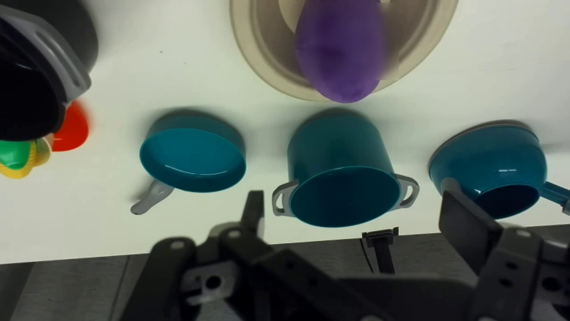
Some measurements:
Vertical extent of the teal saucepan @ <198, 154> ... 28 mm
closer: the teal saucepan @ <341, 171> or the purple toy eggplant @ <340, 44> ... the purple toy eggplant
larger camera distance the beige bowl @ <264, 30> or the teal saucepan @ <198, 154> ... the teal saucepan
